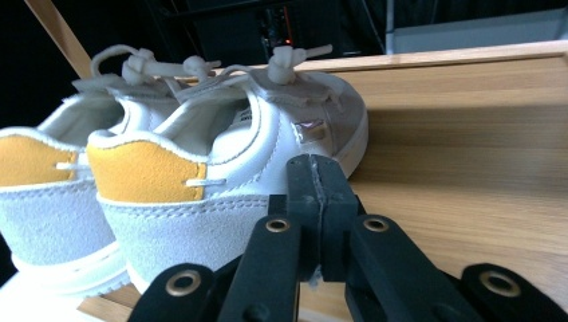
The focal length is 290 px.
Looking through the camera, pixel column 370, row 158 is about 16.4cm away.
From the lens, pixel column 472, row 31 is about 141.8cm away.
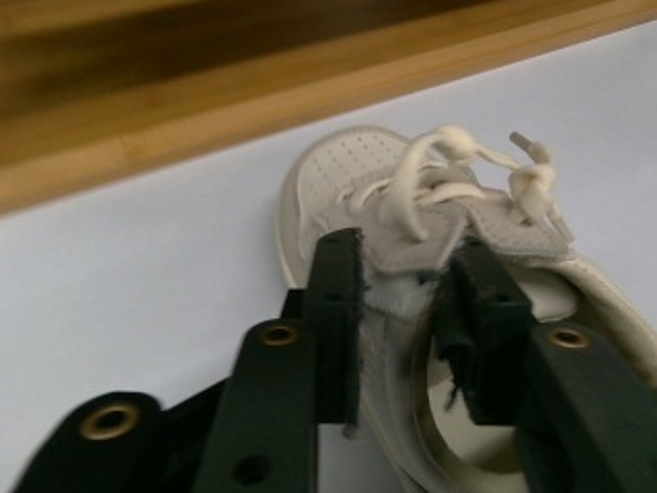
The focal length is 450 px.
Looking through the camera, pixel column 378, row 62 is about 26.1cm away.
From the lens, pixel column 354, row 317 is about 7.9cm away.
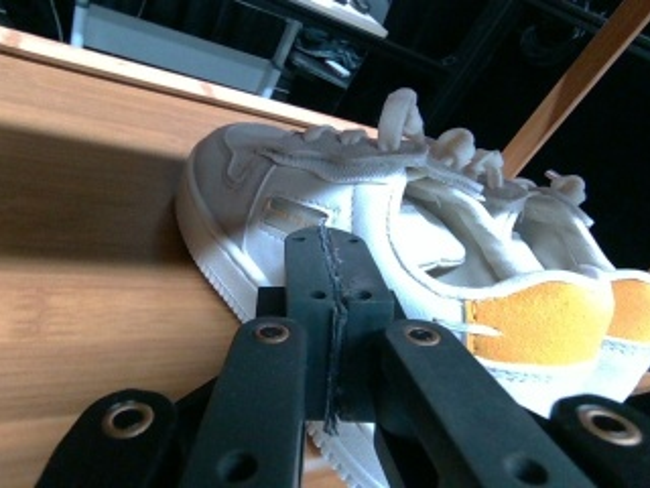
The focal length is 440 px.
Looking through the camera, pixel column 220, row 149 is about 16.9cm away.
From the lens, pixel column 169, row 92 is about 24.5cm away.
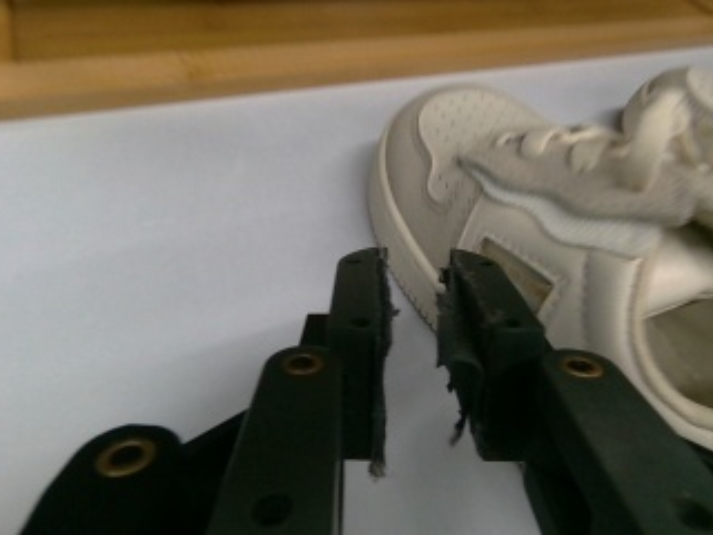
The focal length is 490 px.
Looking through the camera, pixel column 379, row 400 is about 7.7cm away.
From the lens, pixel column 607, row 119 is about 24.4cm away.
